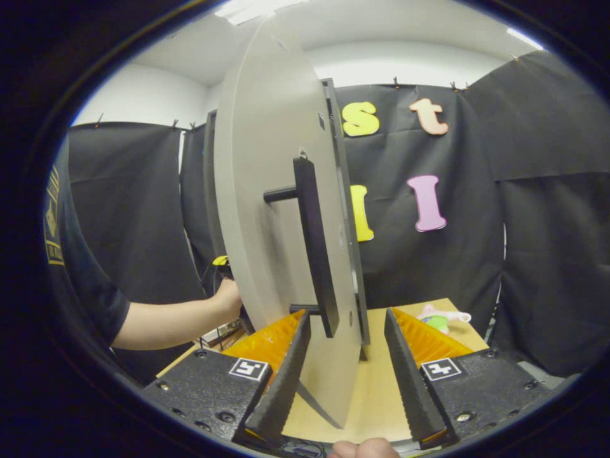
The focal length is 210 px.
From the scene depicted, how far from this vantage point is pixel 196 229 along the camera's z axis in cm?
90.5

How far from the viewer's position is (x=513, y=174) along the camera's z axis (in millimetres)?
535

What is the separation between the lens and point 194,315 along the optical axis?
0.953 feet

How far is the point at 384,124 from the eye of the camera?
0.889 meters

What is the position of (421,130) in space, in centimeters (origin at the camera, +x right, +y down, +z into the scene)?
(57.3, -59.5, 82.0)

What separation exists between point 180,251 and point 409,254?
3.425 ft

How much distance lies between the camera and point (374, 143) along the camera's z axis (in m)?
0.907

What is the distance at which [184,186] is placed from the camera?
0.906 metres

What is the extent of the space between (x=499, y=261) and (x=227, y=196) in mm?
1175

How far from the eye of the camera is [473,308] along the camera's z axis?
72.1 cm

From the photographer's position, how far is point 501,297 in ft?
2.098

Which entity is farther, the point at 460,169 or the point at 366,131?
the point at 366,131

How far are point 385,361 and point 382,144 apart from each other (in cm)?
104.3

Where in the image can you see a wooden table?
[375, 395]

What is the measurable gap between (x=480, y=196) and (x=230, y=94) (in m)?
1.086

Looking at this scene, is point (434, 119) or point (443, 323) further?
point (434, 119)

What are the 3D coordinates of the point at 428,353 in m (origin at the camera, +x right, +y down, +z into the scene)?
(0.057, 0.071, 0.069)

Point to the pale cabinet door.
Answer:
(267,229)

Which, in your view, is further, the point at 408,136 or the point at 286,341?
the point at 408,136
